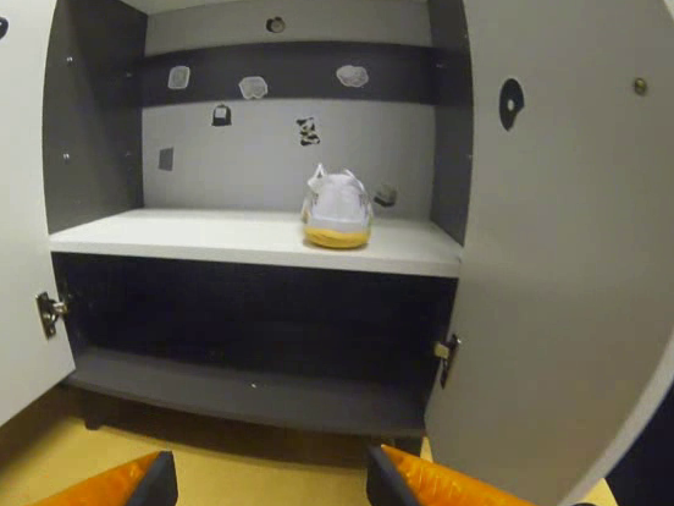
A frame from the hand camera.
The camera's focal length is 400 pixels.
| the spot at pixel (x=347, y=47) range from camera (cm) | 56 |
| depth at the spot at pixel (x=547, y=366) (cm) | 19 |
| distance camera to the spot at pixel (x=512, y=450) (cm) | 20 |
